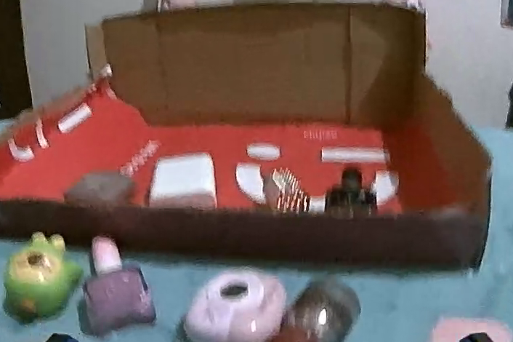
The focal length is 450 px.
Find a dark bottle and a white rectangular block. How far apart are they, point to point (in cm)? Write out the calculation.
Dark bottle: pixel (350, 192), depth ≈ 29.2 cm
White rectangular block: pixel (183, 178), depth ≈ 30.6 cm
Gap across the image ≈ 11.4 cm
Depth gap = 30.6 − 29.2 = 1.4 cm
Total distance = √(gap across the image² + depth gap²) = √(11.4² + 1.4²) = 11.5 cm
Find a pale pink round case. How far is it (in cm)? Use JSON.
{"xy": [236, 312], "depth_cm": 19.3}
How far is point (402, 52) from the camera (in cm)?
42.6
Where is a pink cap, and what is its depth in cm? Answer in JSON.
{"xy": [105, 255], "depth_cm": 24.8}
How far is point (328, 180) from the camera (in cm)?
36.3
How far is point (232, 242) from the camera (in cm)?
25.7
